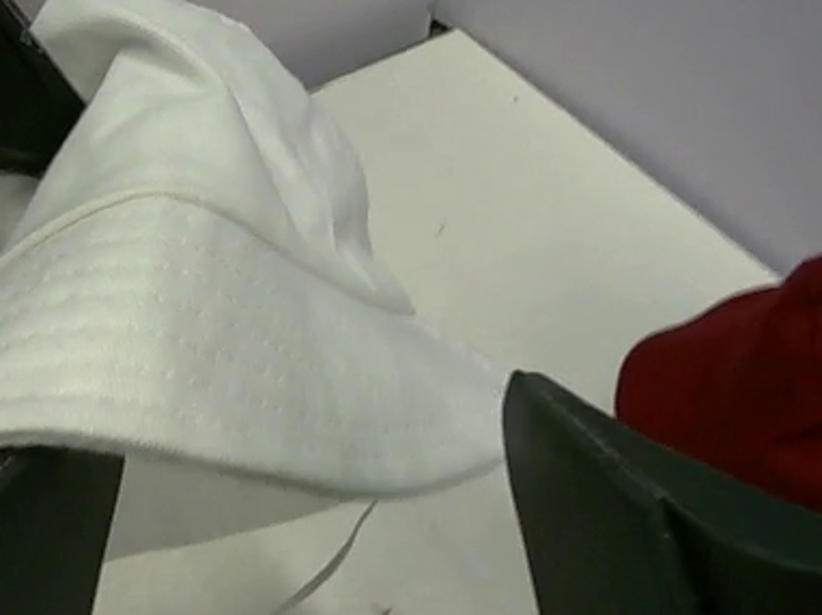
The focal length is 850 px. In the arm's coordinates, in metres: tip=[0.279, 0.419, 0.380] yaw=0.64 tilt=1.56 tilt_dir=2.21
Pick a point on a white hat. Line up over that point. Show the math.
White hat: pixel (188, 302)
Going straight down, the gripper lands at: (299, 374)
Offset right in the image ≈ -0.017 m
Offset up in the image ≈ -0.001 m
Image right, in the arm's axes = (cos(yaw), sin(yaw)) = (cos(0.64), sin(0.64)) = (0.802, 0.597)
Image up, in the arm's axes = (-sin(yaw), cos(yaw)) = (-0.597, 0.802)
Move = offset right × image right + offset up × image up = -0.017 × (0.802, 0.597) + (-0.001) × (-0.597, 0.802) = (-0.013, -0.011) m
New position = tip + move = (0.279, 0.419) + (-0.013, -0.011) = (0.266, 0.408) m
Distance to move = √((-0.013)² + (-0.011)²) = 0.017 m
Lined up before moving (within 0.02 m)? 0.017 < 0.02, so yes
